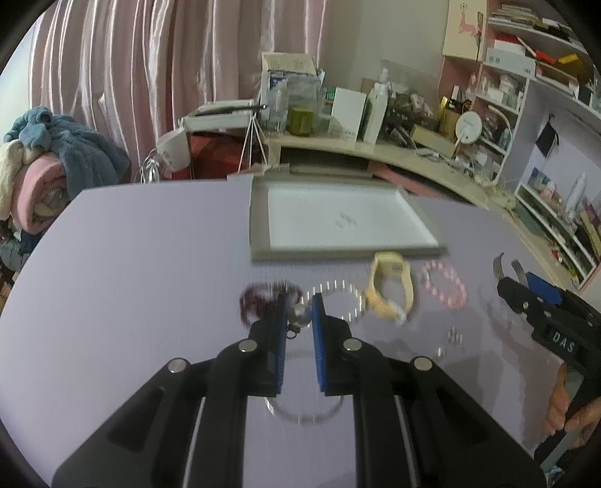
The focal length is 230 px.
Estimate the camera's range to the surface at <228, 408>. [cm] The depth is 4.6 cm.
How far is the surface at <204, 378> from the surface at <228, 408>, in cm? About 2.3 cm, straight-line.
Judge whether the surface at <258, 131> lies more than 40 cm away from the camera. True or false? True.
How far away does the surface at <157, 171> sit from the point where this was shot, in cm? Depth: 69.1 cm.
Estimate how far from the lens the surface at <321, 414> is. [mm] Maybe 160 mm.
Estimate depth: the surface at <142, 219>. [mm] Close to 316 mm.
